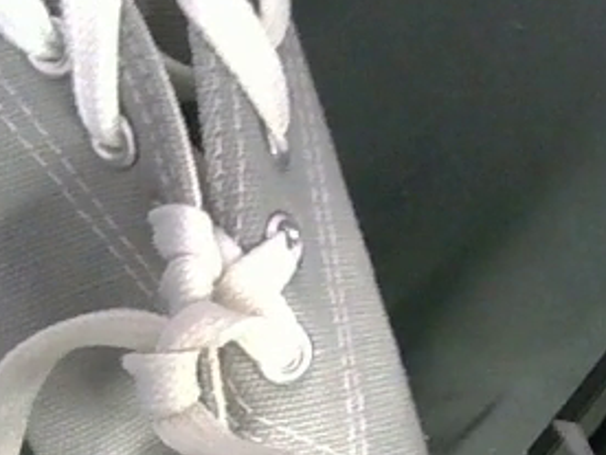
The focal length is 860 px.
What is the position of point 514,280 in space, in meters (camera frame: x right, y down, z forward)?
(0.061, 0.015, 0.246)

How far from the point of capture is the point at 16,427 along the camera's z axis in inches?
4.55

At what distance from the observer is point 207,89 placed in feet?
0.410

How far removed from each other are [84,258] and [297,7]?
93mm

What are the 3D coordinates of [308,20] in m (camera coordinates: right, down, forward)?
(0.001, -0.049, 0.207)

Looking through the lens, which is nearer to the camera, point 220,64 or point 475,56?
point 220,64

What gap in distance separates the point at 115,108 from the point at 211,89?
0.051 ft

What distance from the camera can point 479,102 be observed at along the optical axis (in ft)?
0.785

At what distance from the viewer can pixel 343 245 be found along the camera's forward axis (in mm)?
143

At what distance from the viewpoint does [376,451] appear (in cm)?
13.5

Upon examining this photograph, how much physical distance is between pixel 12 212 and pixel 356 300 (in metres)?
0.056

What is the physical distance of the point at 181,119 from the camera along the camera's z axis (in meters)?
0.128

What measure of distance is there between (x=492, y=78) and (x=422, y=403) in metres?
0.092

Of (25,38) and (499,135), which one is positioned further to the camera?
(499,135)

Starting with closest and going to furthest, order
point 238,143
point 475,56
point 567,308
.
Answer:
point 238,143, point 475,56, point 567,308

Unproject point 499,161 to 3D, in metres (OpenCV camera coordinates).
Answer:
(0.056, -0.019, 0.243)

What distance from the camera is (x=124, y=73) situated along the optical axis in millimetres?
129

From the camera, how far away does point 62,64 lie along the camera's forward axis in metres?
0.132

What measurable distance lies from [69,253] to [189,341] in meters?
0.036

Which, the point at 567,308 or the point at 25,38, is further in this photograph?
the point at 567,308

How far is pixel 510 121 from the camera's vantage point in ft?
0.808

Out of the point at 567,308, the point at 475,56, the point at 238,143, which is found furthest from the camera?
the point at 567,308

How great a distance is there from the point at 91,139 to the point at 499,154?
13.9 cm
